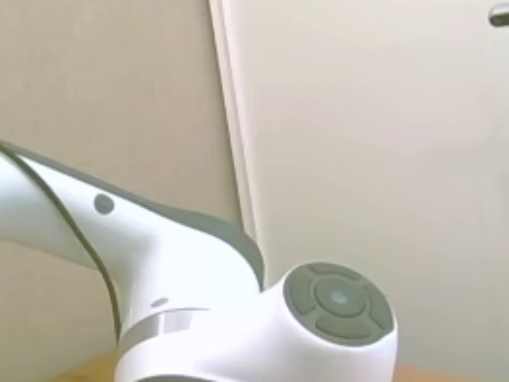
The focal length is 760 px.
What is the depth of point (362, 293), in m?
0.458
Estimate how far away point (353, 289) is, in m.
0.459
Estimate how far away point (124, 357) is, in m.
0.467
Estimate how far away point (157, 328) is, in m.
0.463
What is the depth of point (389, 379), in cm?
47.0
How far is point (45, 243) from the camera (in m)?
0.499
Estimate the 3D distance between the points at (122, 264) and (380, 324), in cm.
19.2
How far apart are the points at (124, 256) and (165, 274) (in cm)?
4.1
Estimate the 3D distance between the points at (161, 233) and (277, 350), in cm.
13.2
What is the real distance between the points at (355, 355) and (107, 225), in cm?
18.7
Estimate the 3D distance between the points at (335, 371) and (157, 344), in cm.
10.8
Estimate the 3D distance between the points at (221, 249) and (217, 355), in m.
0.099
